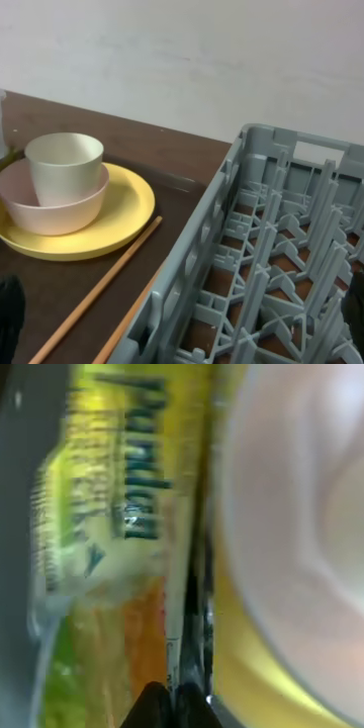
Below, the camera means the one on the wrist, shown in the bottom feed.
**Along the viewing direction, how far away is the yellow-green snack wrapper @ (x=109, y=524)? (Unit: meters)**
0.100 m.

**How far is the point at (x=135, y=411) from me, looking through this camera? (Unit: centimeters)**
10.0 cm.

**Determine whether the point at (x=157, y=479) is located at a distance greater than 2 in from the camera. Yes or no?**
Yes.

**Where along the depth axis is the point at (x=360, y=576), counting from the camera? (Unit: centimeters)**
13.1 cm.

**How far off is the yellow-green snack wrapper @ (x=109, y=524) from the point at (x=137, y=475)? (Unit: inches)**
0.6 in.

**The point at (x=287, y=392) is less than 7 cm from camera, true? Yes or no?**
No.

